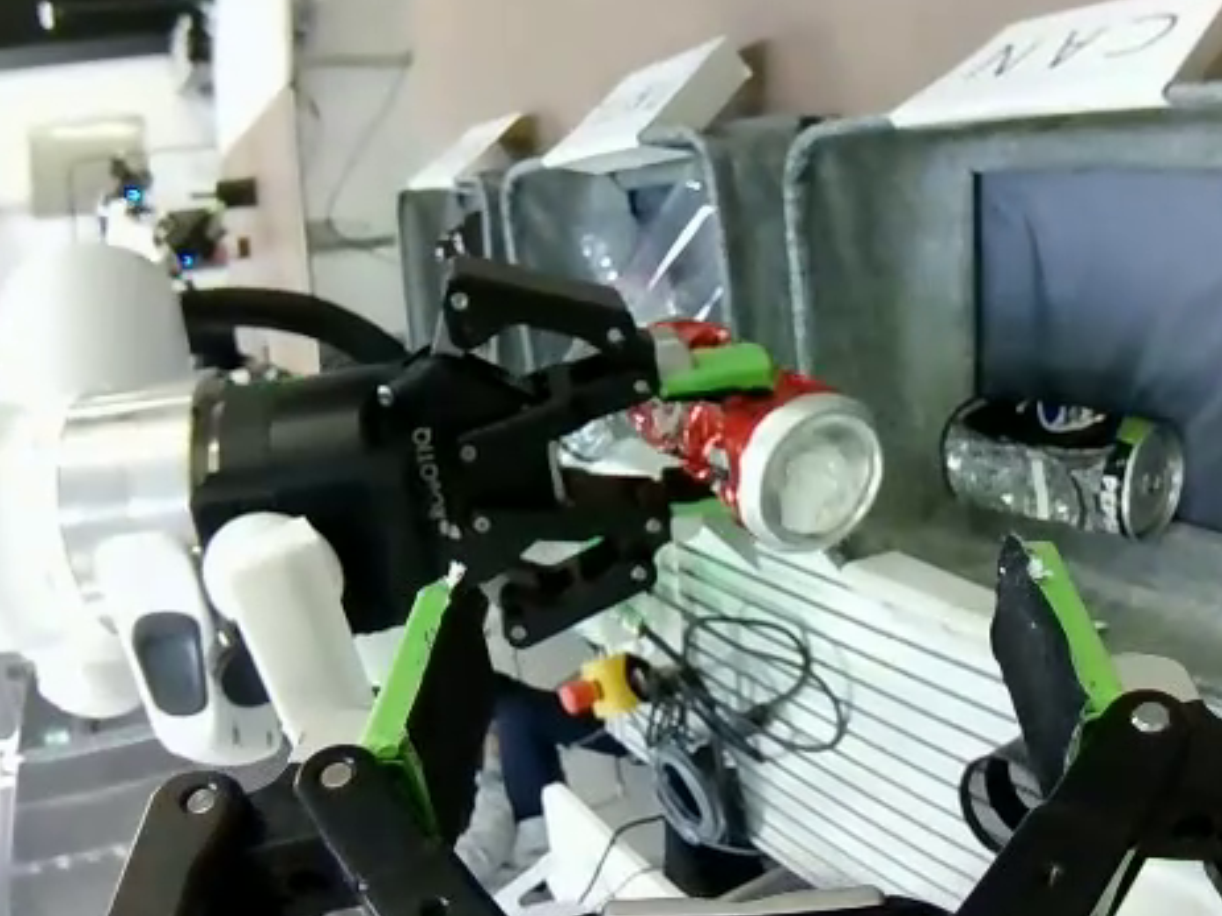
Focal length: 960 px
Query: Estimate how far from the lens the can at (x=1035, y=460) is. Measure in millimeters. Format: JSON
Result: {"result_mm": 410}
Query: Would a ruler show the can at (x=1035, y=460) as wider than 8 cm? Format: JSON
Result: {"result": false}
